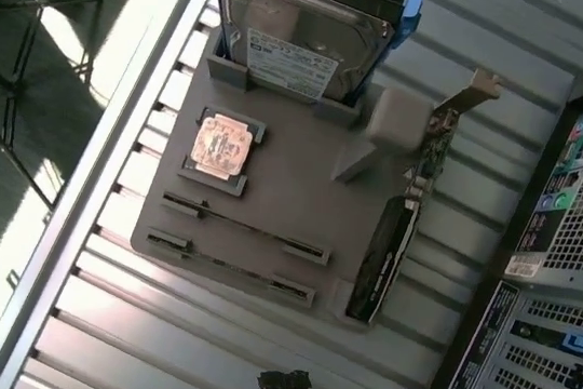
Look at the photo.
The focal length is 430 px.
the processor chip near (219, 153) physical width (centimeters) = 4.3
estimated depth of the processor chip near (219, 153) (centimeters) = 35.0
